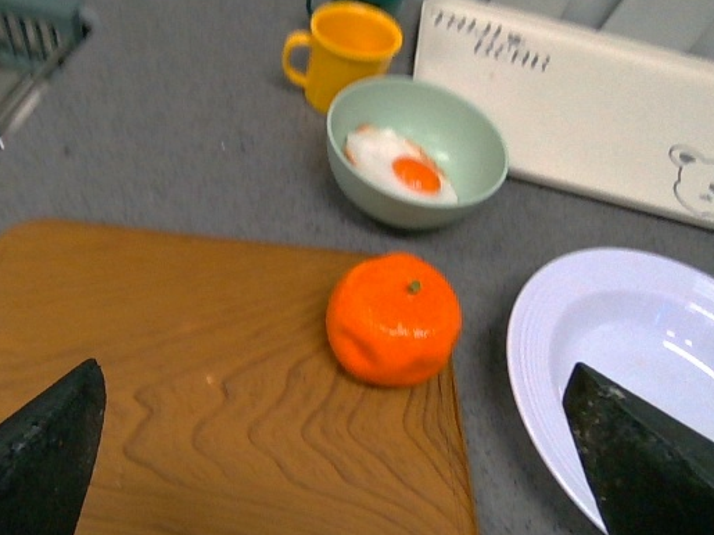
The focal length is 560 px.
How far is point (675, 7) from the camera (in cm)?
57.7
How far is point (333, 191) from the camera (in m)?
0.437
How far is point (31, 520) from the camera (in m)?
0.077
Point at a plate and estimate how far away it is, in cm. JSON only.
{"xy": [641, 356], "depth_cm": 37.8}
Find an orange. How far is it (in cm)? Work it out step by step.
Position in the image: (393, 316)
Edges: (326, 320), (462, 320)
Size in the image = 462 - 326 = 136 px
True size: about 7.5 cm
Distance from the camera = focal length * true size / size in the image = 560 * 7.5 / 136 = 30.9 cm
